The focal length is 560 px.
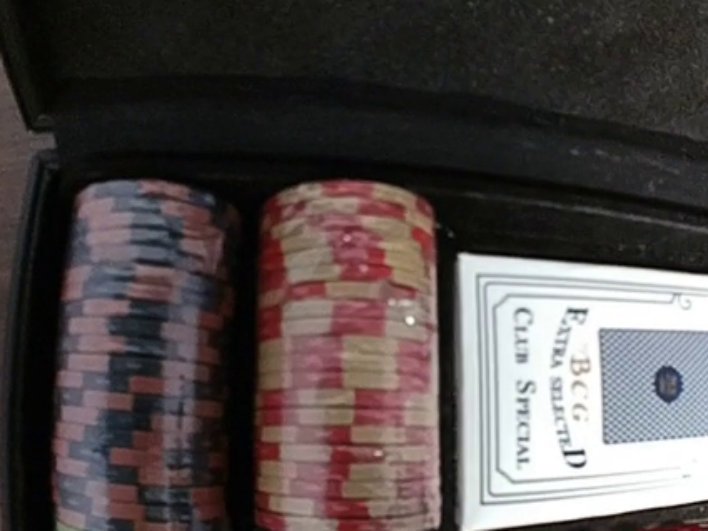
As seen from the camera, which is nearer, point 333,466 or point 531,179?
point 333,466

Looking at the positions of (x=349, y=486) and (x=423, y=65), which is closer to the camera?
(x=349, y=486)

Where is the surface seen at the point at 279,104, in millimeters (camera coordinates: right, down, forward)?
(-16, -35, 118)

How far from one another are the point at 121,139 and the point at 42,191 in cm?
2.3

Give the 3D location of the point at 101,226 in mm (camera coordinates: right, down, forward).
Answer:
(-50, -9, 104)

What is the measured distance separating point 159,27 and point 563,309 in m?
0.11

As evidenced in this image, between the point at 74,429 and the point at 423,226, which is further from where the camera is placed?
the point at 423,226

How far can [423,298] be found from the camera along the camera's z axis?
112 millimetres

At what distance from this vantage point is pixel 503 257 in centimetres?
13.2

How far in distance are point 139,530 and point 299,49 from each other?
0.10m

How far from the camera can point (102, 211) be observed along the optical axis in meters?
0.10

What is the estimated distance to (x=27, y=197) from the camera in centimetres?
11.4

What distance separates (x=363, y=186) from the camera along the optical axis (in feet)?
0.37

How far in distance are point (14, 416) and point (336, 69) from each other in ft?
0.34

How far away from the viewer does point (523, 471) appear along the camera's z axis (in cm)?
11.8

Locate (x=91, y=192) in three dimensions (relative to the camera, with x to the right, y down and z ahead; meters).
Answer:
(-0.054, -0.016, 0.107)

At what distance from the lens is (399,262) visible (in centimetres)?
11.0

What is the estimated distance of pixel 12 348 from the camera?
4.18 inches

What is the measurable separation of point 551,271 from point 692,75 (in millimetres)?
63

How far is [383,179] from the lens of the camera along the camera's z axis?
0.394ft

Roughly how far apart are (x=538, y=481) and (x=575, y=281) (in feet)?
0.16
